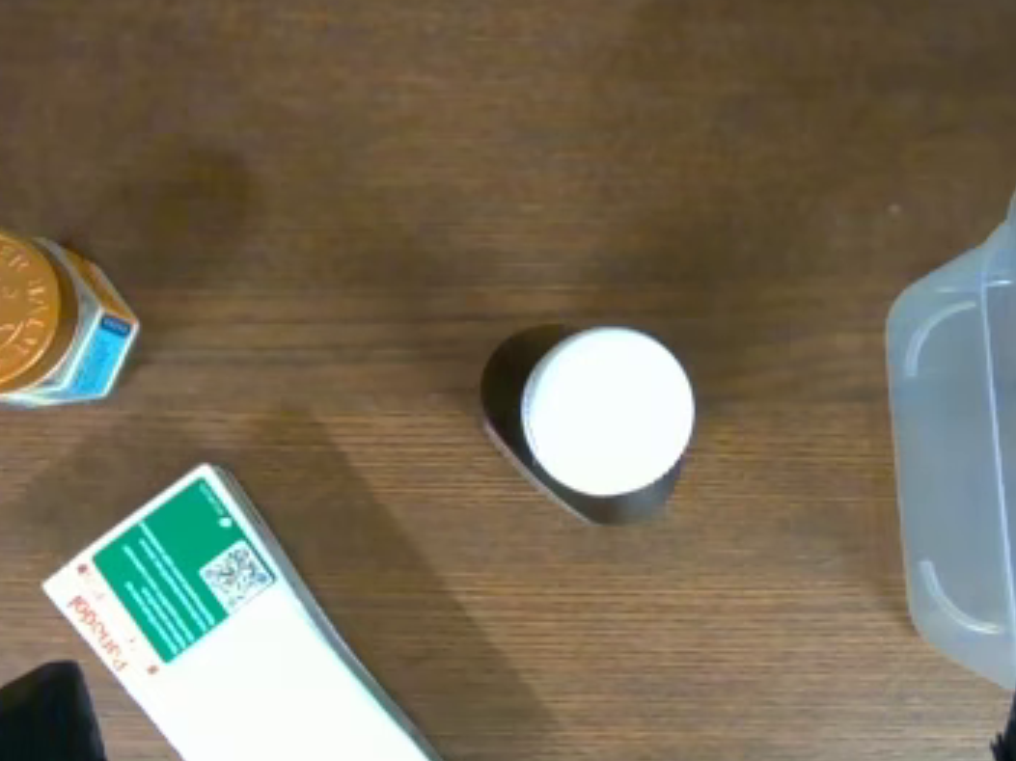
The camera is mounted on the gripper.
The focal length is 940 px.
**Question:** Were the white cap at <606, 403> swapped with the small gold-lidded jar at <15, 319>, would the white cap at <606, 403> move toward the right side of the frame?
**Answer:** no

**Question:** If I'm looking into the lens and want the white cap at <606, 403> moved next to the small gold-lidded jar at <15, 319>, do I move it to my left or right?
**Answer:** right

